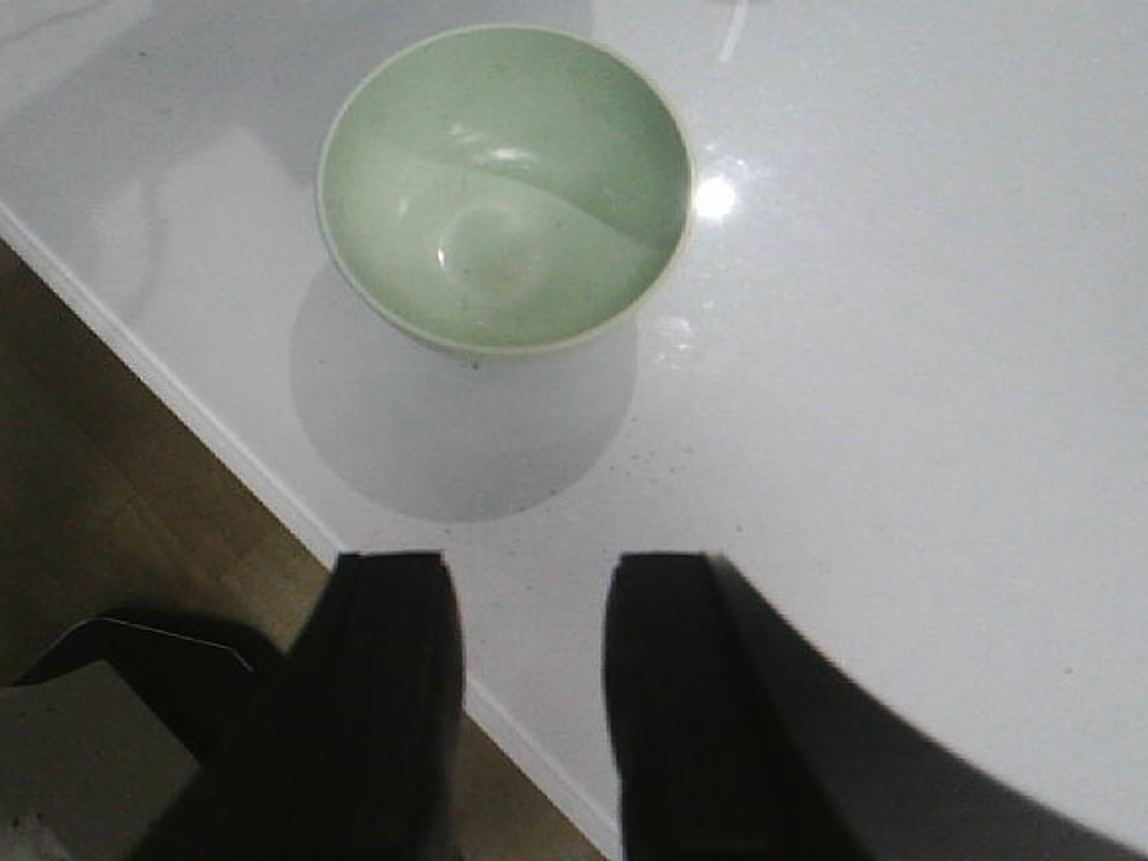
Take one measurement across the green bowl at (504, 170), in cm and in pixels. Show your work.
Physical size ~ 12.7 cm
Opposite edges: (382, 66), (625, 309)
Apparent size = sqrt((625 - 382)**2 + (309 - 66)**2) = 344 px
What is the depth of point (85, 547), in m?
1.056
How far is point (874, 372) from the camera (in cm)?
38.4
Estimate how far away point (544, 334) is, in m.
0.371
